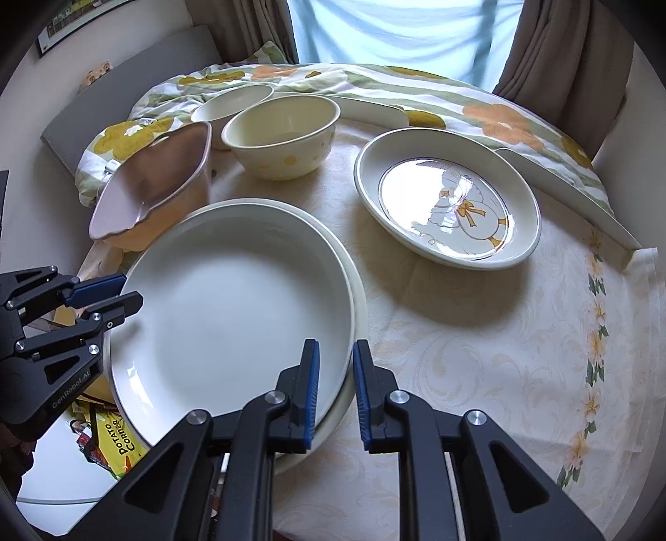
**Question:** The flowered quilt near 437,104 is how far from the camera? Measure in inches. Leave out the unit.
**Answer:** 24

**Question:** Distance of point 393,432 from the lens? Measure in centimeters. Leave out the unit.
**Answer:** 7

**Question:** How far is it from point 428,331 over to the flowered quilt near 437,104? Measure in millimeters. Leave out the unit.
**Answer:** 803

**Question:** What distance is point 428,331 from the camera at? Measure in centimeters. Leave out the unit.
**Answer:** 16

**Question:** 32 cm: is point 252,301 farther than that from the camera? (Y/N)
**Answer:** N

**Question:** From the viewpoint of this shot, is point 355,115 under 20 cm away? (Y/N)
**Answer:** N

